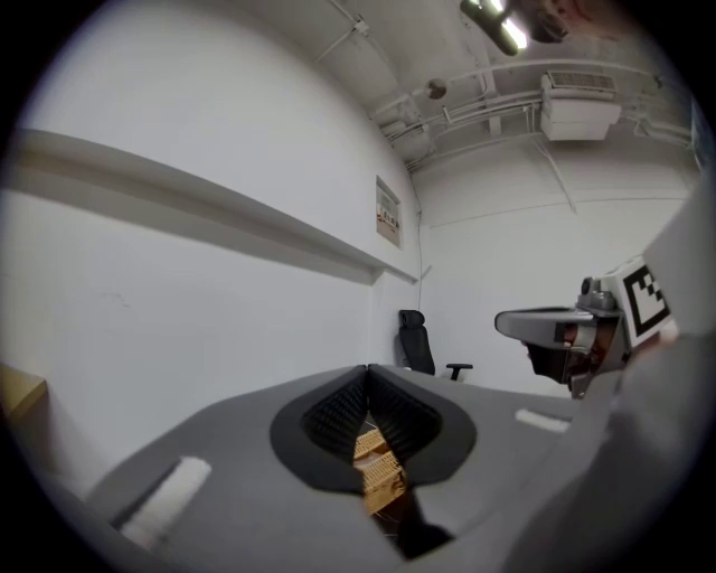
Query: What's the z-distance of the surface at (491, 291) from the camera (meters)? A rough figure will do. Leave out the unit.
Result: 1.36
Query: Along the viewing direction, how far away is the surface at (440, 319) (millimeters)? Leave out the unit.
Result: 1620
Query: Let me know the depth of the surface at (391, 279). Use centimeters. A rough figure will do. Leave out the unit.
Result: 137
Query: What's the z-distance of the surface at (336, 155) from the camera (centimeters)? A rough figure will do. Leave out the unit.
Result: 87
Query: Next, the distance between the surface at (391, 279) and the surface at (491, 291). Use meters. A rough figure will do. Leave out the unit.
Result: 1.01
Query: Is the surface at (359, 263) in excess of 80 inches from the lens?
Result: no
